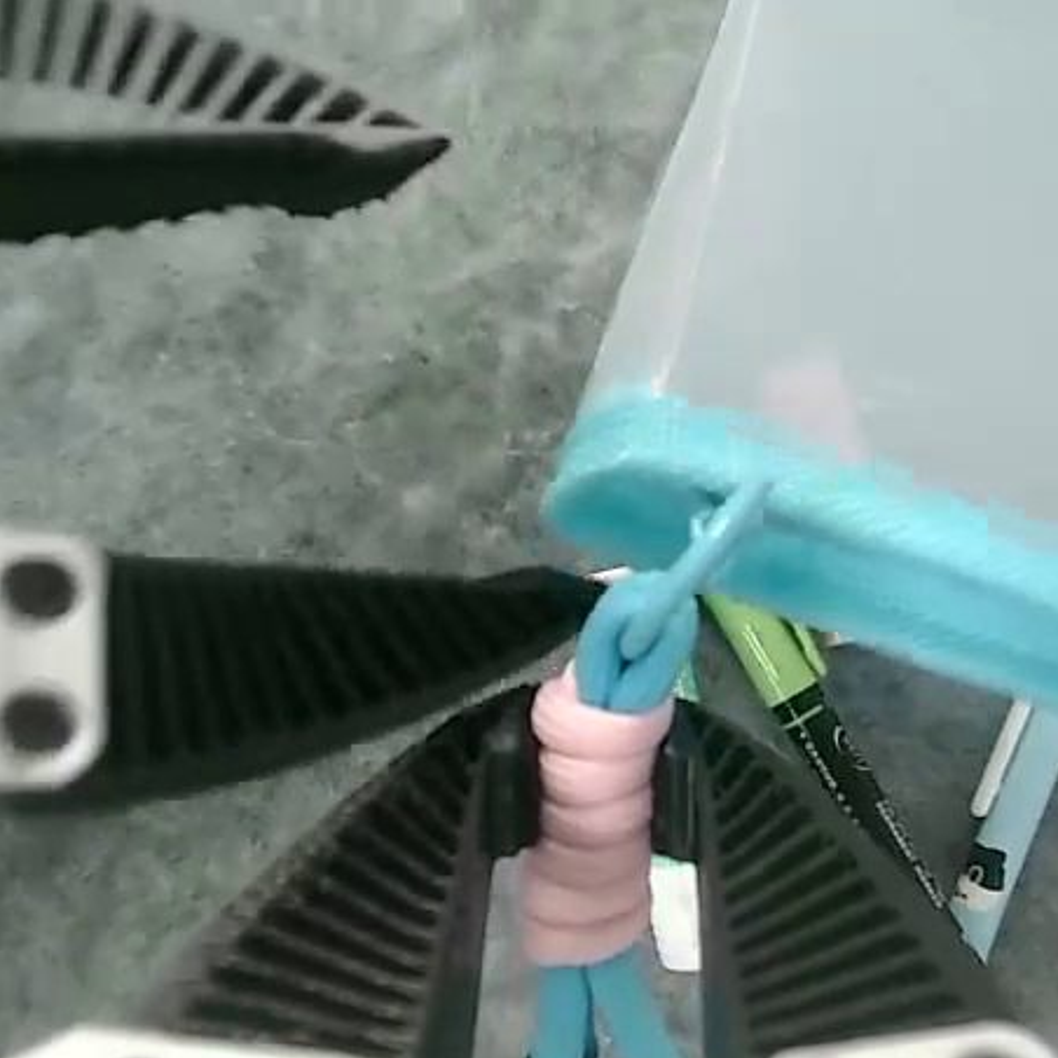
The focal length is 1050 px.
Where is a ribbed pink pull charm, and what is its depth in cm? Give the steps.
Position in the image: (586, 890)
Opposite edges: (573, 966), (602, 712)
Size in pixels = sqrt((602 - 573)^2 + (966 - 712)^2) = 256 px
Actual size: about 3.1 cm
Depth = focal length * actual size / size in pixels = 1050 * 3.1 / 256 = 12.7 cm
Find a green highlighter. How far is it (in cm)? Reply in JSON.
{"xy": [778, 651], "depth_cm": 22.4}
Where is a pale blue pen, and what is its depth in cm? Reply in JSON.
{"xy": [1042, 743], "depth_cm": 23.0}
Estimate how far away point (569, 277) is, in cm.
23.3
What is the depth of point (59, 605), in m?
0.09
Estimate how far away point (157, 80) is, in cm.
11.6
